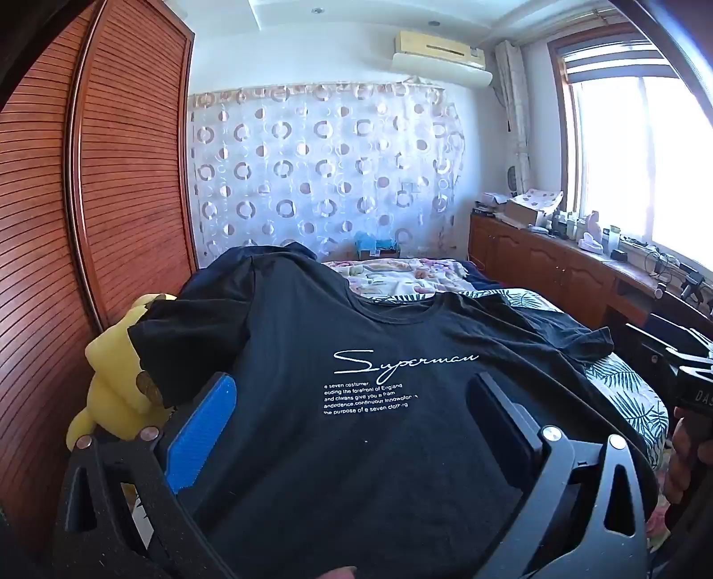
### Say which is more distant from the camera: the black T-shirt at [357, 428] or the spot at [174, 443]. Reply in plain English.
Given the black T-shirt at [357, 428] and the spot at [174, 443], the farther one from the lens is the black T-shirt at [357, 428].

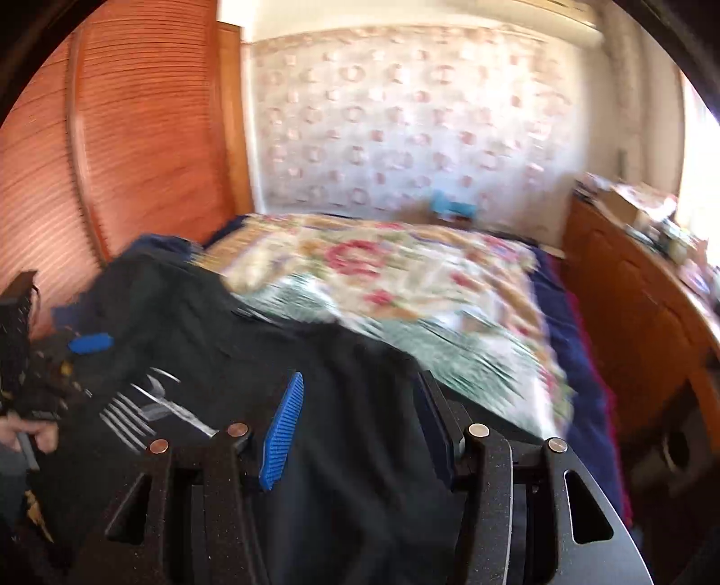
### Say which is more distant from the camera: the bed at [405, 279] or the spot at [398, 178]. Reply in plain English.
Given the bed at [405, 279] and the spot at [398, 178], the farther one from the lens is the spot at [398, 178].

